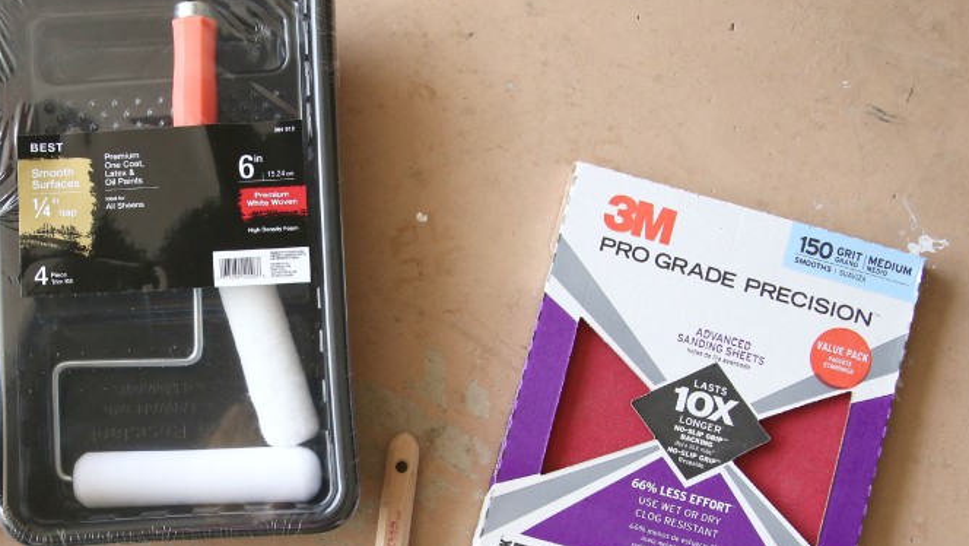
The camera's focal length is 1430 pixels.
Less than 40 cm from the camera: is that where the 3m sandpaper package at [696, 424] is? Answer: Nope.
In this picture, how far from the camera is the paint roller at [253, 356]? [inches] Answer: 33.7 in, roughly.
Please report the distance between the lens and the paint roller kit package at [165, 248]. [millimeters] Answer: Its depth is about 845 mm.
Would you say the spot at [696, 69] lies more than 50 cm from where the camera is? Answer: Yep.
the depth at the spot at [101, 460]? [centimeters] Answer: Roughly 86.0 cm from the viewpoint.
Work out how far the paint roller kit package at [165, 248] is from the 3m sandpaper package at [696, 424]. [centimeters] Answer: About 35.5 cm, straight-line.
